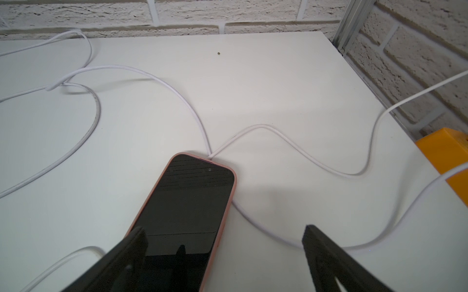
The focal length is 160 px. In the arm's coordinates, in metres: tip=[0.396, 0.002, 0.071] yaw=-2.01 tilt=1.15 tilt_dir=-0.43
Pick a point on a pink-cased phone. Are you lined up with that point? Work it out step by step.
Pink-cased phone: pixel (192, 207)
Going straight down, the gripper lands at: (228, 252)
Gap right in the picture ≈ -0.032 m
Gap up in the picture ≈ 0.031 m
Picture right, in the arm's axes = (cos(yaw), sin(yaw)) = (cos(-2.01), sin(-2.01)) = (-0.425, -0.905)
Picture up, in the arm's axes = (-sin(yaw), cos(yaw)) = (0.905, -0.425)
Move = gap right * picture right + gap up * picture up = -0.032 * (-0.425, -0.905) + 0.031 * (0.905, -0.425) = (0.042, 0.016) m
New position = tip + move = (0.396, 0.002) + (0.042, 0.016) = (0.438, 0.018) m
Distance to move = sqrt(0.042^2 + 0.016^2) = 0.045 m
Lined up (within 0.02 m)? 0.045 >= 0.02, so no
